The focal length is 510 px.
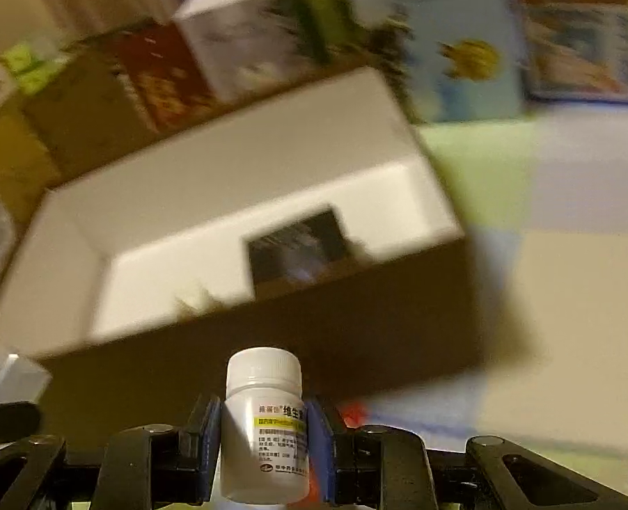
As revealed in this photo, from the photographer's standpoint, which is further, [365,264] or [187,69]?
[187,69]

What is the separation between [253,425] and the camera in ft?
0.406

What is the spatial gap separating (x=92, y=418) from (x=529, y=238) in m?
0.345

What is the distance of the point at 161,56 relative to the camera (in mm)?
572

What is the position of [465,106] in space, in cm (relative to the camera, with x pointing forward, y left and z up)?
(49.6, -15.4, 15.0)

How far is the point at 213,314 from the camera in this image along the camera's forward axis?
0.844 feet

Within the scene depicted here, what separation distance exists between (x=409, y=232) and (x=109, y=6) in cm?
170.8

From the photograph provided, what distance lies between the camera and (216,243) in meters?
0.497

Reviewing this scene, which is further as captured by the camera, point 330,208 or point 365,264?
point 330,208

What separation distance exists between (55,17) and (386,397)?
1.944 m

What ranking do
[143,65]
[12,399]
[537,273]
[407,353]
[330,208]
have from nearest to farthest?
[12,399]
[407,353]
[537,273]
[330,208]
[143,65]

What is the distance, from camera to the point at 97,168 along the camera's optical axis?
18.29 inches

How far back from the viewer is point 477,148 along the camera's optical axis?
1.566 ft

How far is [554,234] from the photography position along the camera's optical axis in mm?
373

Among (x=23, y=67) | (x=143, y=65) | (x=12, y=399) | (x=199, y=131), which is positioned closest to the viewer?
(x=12, y=399)

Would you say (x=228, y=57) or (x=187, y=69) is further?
(x=187, y=69)

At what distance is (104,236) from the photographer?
517mm

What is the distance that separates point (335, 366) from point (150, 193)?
0.938 feet

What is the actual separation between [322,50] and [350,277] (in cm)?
33.1

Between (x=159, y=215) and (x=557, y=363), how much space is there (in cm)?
38.9

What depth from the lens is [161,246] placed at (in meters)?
0.525

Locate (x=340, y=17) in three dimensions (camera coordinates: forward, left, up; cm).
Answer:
(46.3, -2.9, 22.8)

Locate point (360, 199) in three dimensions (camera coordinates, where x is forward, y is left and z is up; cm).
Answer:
(47.3, -4.3, 5.1)
